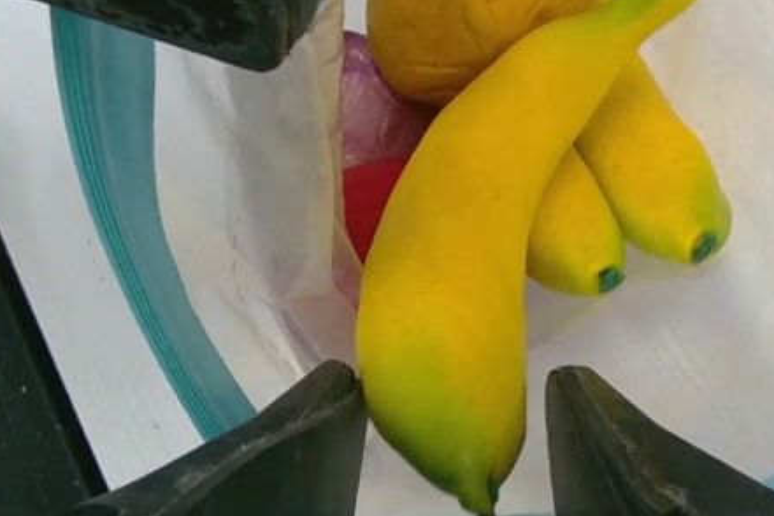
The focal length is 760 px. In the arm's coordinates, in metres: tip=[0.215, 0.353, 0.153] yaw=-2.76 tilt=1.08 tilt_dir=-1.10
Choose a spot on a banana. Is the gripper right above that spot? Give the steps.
Banana: at (443, 362)
Where the gripper would land: (453, 380)
Gap right in the image: about 0.003 m
Gap up in the image: about 0.001 m
Image right, in the arm's axes = (cos(yaw), sin(yaw)) = (cos(-2.76), sin(-2.76)) = (-0.928, -0.372)
Image up, in the arm's axes = (-sin(yaw), cos(yaw)) = (0.372, -0.928)
Move = gap right * image right + gap up * image up = 0.003 * (-0.928, -0.372) + 0.001 * (0.372, -0.928) = (-0.002, -0.002) m
Target = tip + move = (0.215, 0.353) + (-0.002, -0.002) = (0.213, 0.351) m
Distance to move = sqrt((-0.002)^2 + (-0.002)^2) = 0.003 m
Lined up (within 0.02 m)? 0.003 < 0.02, so yes
